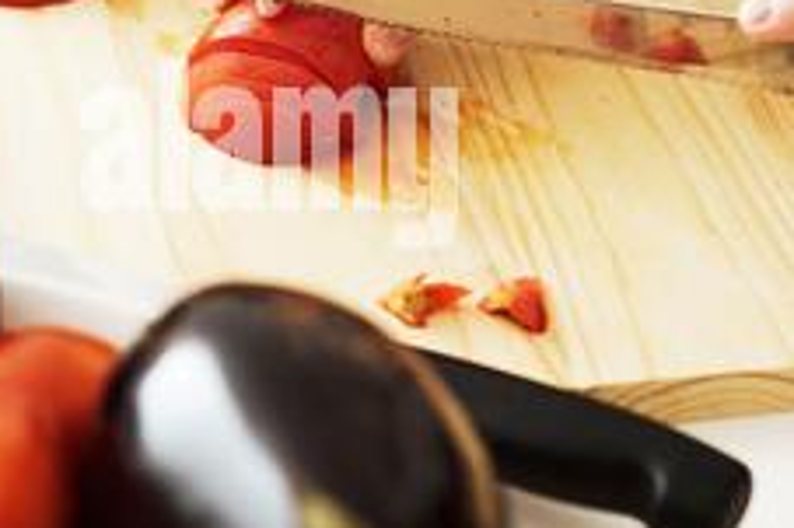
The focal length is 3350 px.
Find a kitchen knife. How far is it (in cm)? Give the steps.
Position in the image: (603, 459)
Edge pixels: (421, 354), (739, 522)
Apparent size = sqrt((739 - 421)^2 + (522 - 354)^2) = 360 px
Real size ≈ 10.5 cm
Depth = focal length * real size / apparent size = 3350 * 10.5 / 360 = 97.7 cm
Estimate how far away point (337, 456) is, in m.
0.767
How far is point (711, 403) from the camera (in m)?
1.129
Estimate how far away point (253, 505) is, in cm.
76.1
